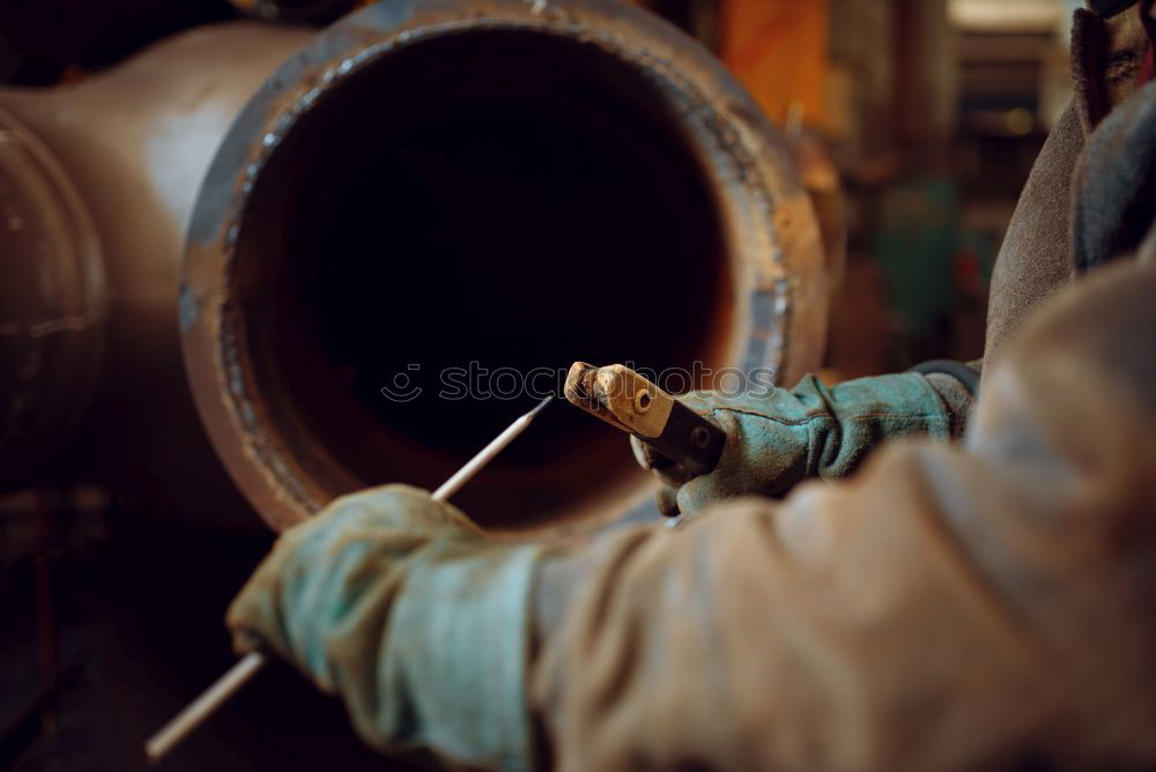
camera distance difference the point at (89, 224) vs the leather work glove at (799, 435):
7.9 inches
camera distance difference the pipe opening at (478, 265) vs the welding rod at (259, 659):
24.2 inches
lens-to-point at (333, 663) distance:
28.0 inches
distance from camera to the point at (941, 654):
24.7 inches
spatial distance the point at (333, 663) to the leather work glove at (799, 435):
16.1 inches
range the pipe opening at (478, 265) to the welding rod at (259, 659):
26.7 inches
